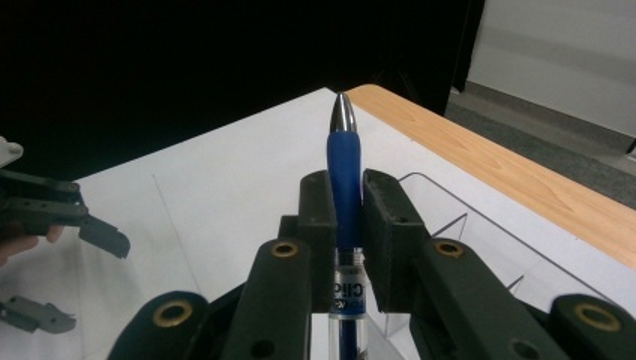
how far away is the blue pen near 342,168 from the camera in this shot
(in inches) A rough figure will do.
4 in
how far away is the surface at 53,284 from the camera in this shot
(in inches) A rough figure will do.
12 in
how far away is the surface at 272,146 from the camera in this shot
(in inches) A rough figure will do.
17 in
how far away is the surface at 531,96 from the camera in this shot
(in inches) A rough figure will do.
60 in
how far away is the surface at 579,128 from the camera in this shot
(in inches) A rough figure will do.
55 in
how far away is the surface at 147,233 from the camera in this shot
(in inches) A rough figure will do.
13 in
